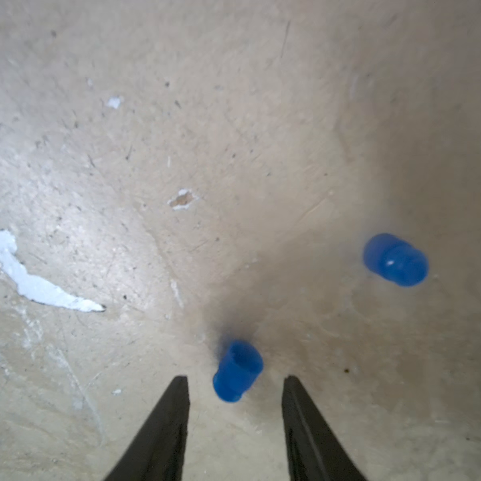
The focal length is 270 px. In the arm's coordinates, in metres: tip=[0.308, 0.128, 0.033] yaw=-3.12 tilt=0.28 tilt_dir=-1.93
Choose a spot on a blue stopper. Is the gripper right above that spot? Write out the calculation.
Blue stopper: at (240, 369)
Where the gripper would land: (232, 368)
Error right in the picture ≈ 0.003 m
Error up in the picture ≈ 0.000 m
Picture right, in the arm's axes = (cos(yaw), sin(yaw)) = (cos(-3.12), sin(-3.12)) = (-1.000, -0.022)
Picture up, in the arm's axes = (-sin(yaw), cos(yaw)) = (0.022, -1.000)
Move = error right * picture right + error up * picture up = 0.003 * (-1.000, -0.022) + 0.000 * (0.022, -1.000) = (-0.003, 0.000) m
Target = tip + move = (0.308, 0.128) + (-0.003, 0.000) = (0.305, 0.128) m
Distance to move = sqrt((-0.003)^2 + 0.000^2) = 0.003 m
Lined up (within 0.02 m)? 0.003 < 0.02, so yes
